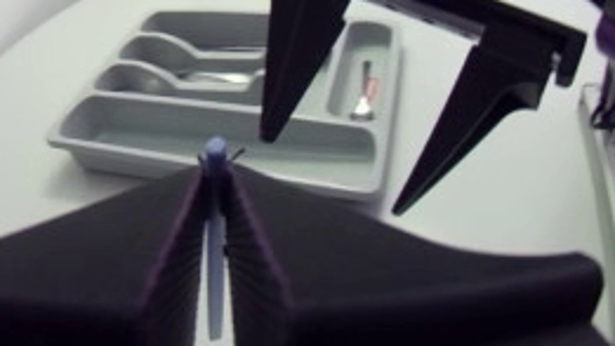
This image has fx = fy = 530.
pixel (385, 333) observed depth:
1.8 inches
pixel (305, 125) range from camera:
21.3 inches
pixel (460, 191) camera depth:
19.7 inches
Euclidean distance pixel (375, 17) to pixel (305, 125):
8.4 inches
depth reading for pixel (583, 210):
18.0 inches
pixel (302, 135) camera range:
21.7 inches
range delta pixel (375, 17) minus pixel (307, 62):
16.3 inches
